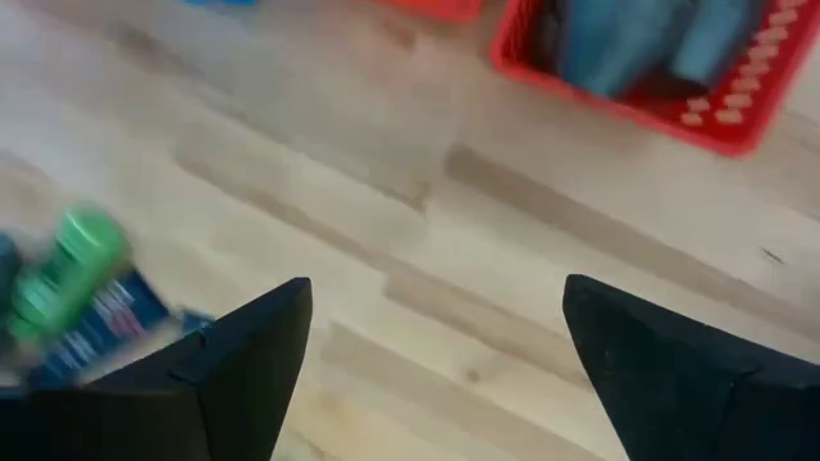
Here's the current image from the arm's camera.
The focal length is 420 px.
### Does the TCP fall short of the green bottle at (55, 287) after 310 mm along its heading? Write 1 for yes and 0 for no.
0

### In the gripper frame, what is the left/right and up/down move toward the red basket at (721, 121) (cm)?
12.7 cm to the right, 3.7 cm up

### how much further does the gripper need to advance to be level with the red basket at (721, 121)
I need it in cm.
9.3 cm

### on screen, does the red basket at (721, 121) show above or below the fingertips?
Above

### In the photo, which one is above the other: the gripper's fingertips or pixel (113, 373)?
The gripper's fingertips

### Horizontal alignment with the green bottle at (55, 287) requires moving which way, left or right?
Left

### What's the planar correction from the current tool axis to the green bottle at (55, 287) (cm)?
23.5 cm to the left, 6.9 cm down

